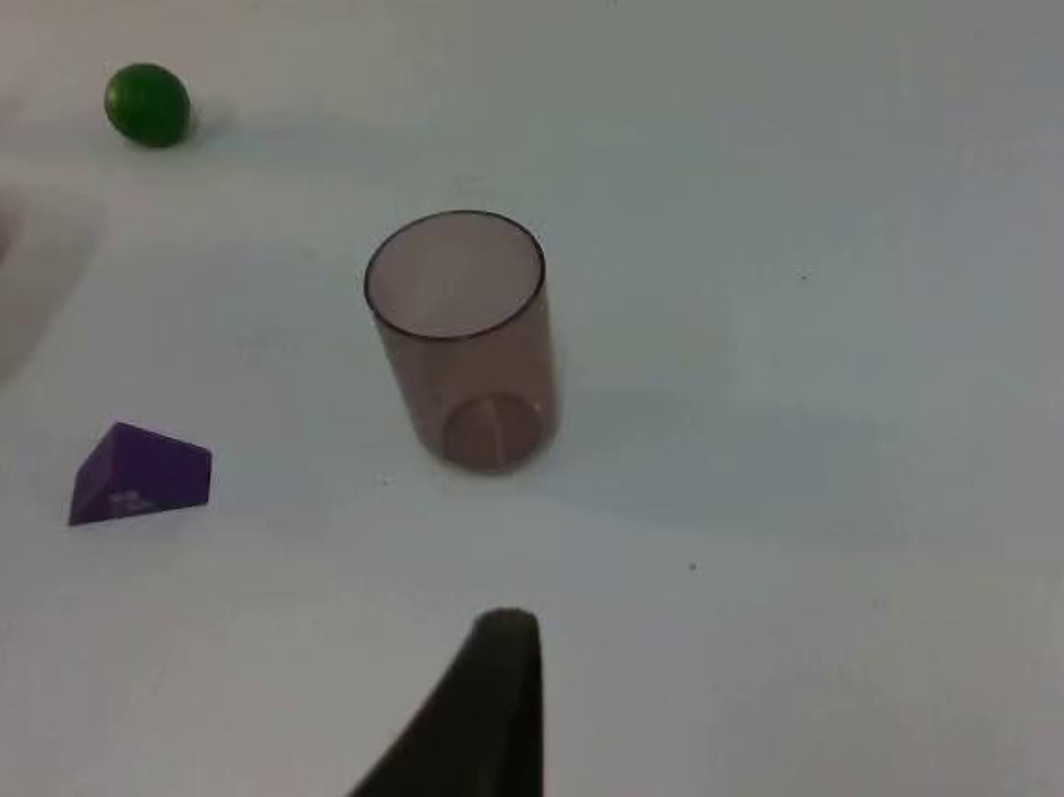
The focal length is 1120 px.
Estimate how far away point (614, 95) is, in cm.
65.0
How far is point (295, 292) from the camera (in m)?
0.561
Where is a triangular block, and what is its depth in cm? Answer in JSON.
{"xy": [141, 475], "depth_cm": 46.5}
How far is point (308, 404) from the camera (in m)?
0.514
